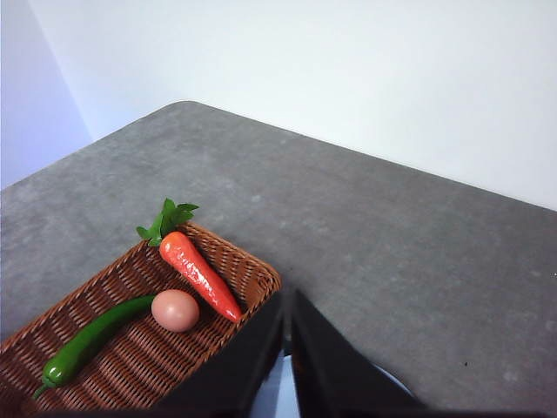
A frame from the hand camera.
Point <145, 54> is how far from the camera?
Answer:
100.0 cm
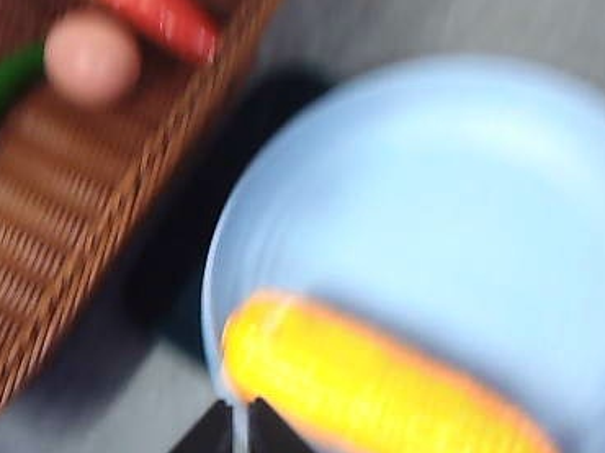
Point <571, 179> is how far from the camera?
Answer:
33.3 cm
